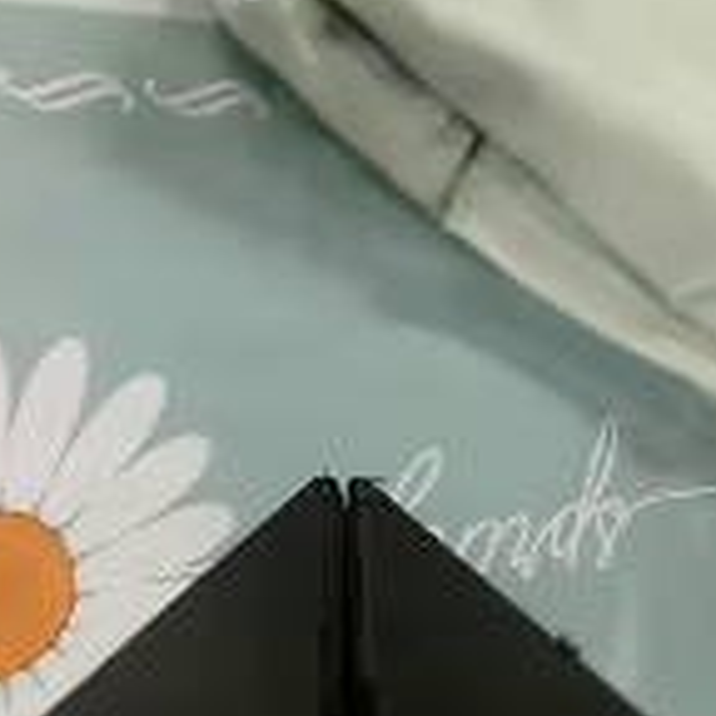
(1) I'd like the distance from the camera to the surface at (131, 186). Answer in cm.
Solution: Approx. 28.5cm
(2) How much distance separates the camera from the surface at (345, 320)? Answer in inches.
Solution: Approx. 12.4in
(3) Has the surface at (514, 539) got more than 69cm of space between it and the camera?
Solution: No
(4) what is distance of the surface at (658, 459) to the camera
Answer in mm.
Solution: Approx. 372mm
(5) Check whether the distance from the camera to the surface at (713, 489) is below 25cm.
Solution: No
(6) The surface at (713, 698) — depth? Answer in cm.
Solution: Approx. 38.6cm
